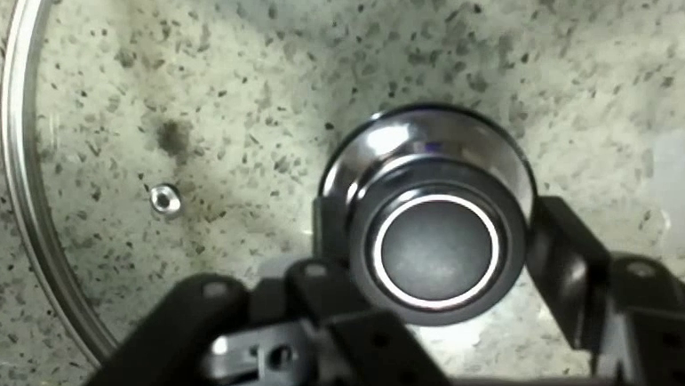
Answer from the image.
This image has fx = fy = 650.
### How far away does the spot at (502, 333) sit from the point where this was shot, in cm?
23.5 centimeters

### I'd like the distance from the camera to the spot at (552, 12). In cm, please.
19.5 centimeters

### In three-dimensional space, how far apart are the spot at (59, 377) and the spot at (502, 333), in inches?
6.6 inches

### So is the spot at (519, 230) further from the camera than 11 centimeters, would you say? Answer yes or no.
yes

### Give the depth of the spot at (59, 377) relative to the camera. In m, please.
0.249 meters

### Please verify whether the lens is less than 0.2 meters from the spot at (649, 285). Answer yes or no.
yes

